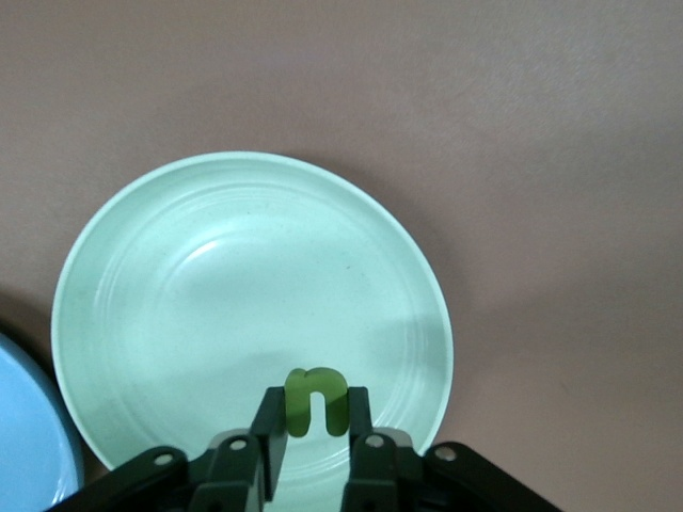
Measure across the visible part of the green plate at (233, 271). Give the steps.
Physical size ≈ 19.1 cm
Edges: (52, 317), (441, 294)
Size in the image = √((441 − 52)² + (317 − 294)²) = 390 px
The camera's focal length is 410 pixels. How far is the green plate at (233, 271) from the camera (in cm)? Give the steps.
Distance = focal length × physical size / size in the image = 410 × 19.1 / 390 = 20.1 cm
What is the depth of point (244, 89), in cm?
20.7
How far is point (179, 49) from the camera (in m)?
0.206
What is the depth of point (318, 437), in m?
0.228
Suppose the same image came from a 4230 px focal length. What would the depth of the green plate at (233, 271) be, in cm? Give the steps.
Distance = focal length × physical size / size in the image = 4230 × 19.1 / 390 = 207.2 cm
